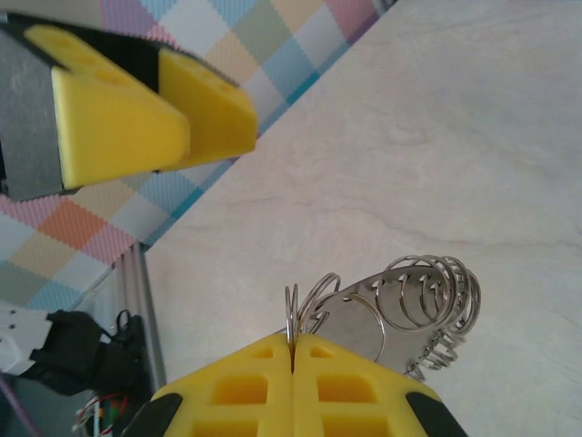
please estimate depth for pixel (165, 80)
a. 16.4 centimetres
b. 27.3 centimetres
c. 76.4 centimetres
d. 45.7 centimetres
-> a
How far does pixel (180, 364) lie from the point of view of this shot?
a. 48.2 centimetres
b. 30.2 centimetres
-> a
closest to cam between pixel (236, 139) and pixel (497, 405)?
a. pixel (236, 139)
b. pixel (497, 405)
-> a
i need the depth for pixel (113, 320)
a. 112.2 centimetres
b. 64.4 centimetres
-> b
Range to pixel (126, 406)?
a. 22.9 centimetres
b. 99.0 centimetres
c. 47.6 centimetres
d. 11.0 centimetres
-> c
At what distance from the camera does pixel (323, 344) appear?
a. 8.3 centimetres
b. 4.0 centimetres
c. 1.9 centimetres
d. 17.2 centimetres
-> a
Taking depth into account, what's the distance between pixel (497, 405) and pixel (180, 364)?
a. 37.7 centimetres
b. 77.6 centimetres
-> a
